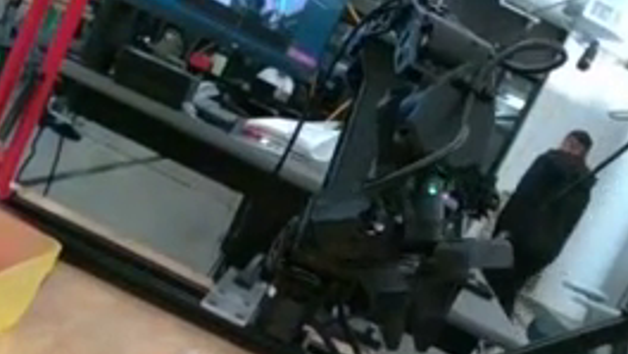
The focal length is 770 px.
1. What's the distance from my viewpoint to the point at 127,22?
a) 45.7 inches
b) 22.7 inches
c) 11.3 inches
a
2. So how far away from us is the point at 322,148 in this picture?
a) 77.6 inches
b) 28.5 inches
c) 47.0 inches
c
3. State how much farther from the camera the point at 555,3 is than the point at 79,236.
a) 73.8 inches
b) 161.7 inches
b
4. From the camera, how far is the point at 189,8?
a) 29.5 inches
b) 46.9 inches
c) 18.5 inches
b
